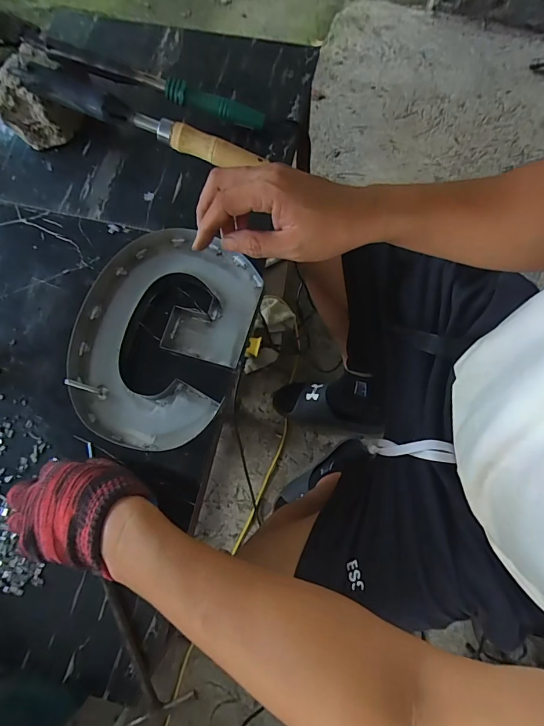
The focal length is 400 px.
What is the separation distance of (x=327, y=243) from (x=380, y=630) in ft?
0.959

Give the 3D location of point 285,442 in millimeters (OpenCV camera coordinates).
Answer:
(35, 203, 1018)

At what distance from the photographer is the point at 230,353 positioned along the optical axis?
0.465 m

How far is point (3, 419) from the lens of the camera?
45.3 centimetres

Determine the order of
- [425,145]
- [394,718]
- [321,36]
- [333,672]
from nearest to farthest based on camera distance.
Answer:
[394,718] < [333,672] < [425,145] < [321,36]

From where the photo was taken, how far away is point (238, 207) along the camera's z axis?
31.8cm

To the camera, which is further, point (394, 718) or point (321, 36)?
point (321, 36)

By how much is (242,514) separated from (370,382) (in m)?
0.453

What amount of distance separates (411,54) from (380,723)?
1726mm

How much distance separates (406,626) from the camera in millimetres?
458

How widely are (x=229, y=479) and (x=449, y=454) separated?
25.85 inches

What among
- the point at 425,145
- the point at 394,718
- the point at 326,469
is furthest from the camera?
the point at 425,145

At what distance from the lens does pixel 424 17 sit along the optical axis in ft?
4.604

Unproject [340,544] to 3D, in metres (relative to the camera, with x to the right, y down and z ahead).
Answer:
(0.101, 0.265, 0.582)

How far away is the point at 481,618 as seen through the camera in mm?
447

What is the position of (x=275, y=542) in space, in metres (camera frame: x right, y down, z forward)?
(0.004, 0.237, 0.526)

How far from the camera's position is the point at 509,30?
1352 mm

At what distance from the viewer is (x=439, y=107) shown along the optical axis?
1.267 meters

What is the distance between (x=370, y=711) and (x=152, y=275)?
0.450 meters

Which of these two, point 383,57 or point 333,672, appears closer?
point 333,672

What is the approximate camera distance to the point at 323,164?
3.991 ft

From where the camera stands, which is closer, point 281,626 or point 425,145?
point 281,626

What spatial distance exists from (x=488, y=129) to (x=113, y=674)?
1.596 metres
